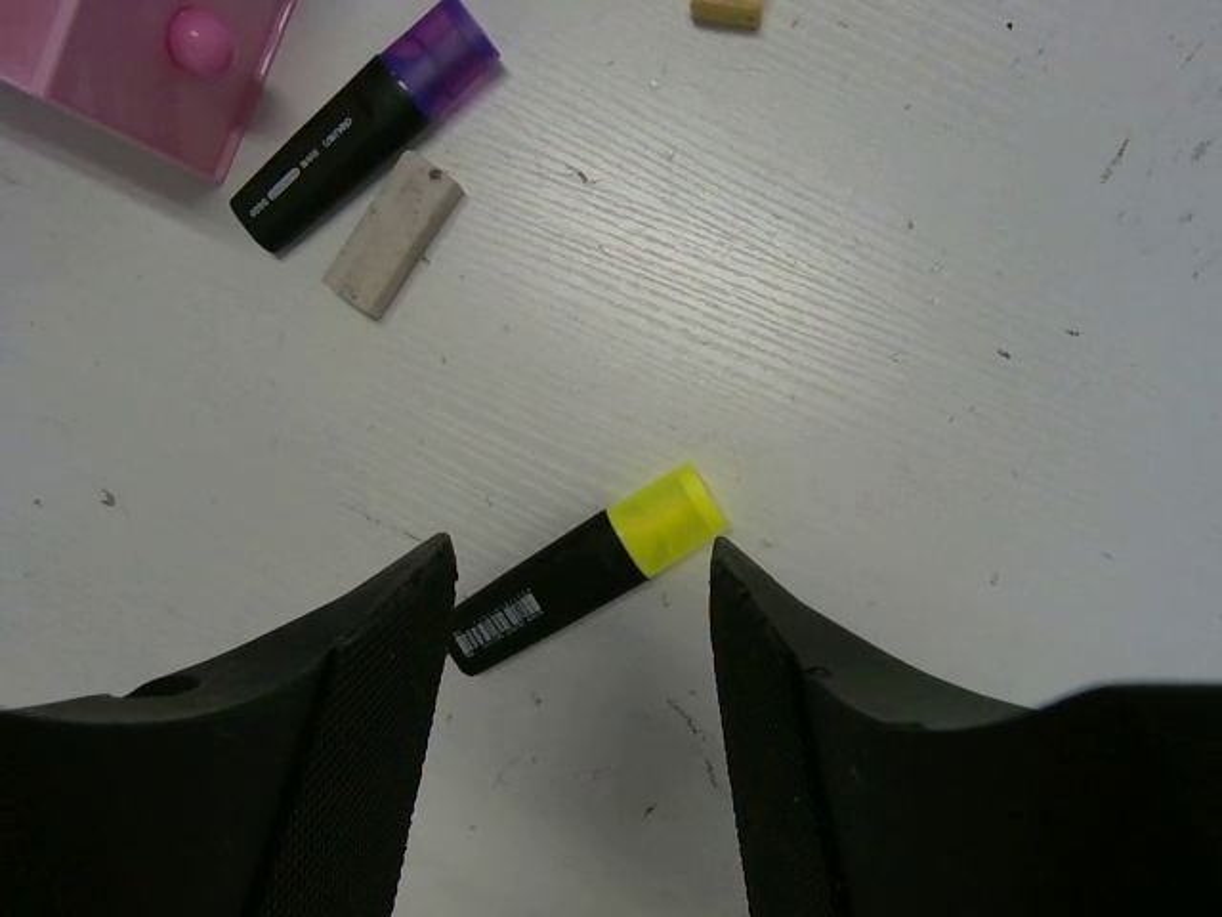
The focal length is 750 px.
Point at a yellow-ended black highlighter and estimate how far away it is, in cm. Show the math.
Position in the image: (669, 520)
Endpoints: (561, 538), (600, 607)
Size in pixels = √((600 − 561)² + (607 − 538)²) = 79 px
Actual size ≈ 2.6 cm
Distance = focal length × actual size / size in pixels = 750 × 2.6 / 79 = 24.7 cm
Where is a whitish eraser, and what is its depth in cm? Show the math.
Position in the image: (417, 199)
Endpoints: (348, 301), (436, 169)
Size in pixels = √((436 − 348)² + (301 − 169)²) = 159 px
Actual size ≈ 5.3 cm
Distance = focal length × actual size / size in pixels = 750 × 5.3 / 159 = 25.0 cm
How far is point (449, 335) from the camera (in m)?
0.26
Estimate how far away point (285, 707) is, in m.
0.07
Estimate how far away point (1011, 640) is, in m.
0.25
